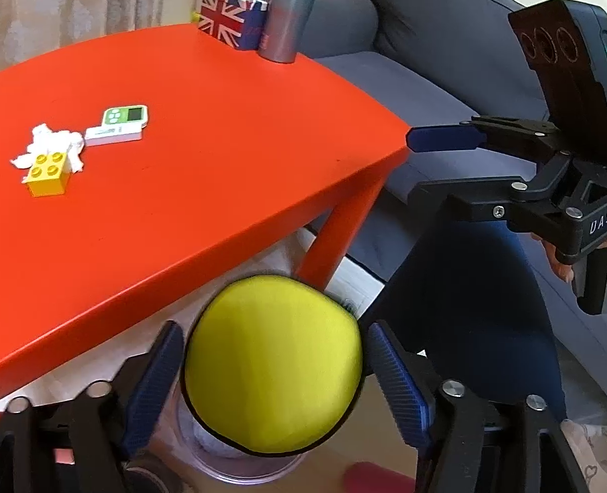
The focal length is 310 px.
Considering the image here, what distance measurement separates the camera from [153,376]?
0.08 m

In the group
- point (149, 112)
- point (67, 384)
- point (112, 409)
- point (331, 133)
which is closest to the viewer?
point (112, 409)

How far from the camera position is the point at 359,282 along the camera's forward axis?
83.3 centimetres

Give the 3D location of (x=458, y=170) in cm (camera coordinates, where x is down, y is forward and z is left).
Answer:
(-14.3, 52.2, -29.8)

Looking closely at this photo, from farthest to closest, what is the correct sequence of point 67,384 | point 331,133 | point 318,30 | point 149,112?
point 318,30 → point 67,384 → point 331,133 → point 149,112

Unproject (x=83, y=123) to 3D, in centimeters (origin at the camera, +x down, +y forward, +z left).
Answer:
(-13.1, 24.0, 22.5)

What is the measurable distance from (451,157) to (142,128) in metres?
0.53

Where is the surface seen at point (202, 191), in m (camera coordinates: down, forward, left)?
(-0.044, 0.233, 0.080)

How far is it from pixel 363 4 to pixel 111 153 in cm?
90.2

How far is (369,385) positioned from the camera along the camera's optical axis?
26.34 inches

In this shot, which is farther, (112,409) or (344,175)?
(344,175)

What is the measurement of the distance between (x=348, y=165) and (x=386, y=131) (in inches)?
5.15

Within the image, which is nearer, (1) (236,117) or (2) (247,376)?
(2) (247,376)

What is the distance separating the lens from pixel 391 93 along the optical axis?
0.62m

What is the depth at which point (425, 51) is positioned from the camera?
2.602 feet

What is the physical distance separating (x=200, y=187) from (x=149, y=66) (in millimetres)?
269

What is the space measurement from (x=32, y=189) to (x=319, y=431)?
0.848ft

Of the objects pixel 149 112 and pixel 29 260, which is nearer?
pixel 29 260

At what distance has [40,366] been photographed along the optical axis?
0.449 feet

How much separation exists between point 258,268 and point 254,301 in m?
0.67

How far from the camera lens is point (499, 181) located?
0.11 metres

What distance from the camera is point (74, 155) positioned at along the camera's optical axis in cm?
20.1

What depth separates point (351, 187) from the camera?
0.33m
